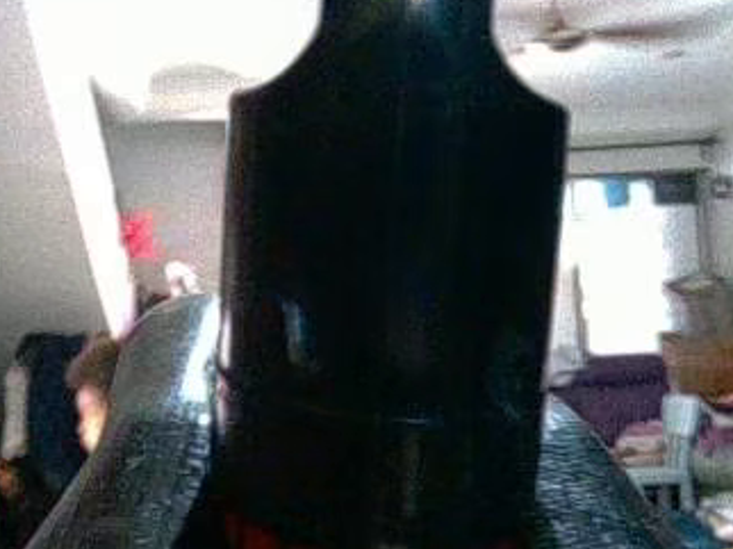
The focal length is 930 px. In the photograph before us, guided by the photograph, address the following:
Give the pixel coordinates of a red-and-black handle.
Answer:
(390,354)

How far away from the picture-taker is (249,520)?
6.0cm

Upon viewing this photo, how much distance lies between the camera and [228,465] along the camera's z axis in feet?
0.20

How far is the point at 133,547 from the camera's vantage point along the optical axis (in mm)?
56

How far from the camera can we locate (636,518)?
0.208 feet

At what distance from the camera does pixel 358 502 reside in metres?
0.06

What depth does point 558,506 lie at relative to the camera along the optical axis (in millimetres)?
64

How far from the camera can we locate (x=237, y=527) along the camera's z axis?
6.1 cm
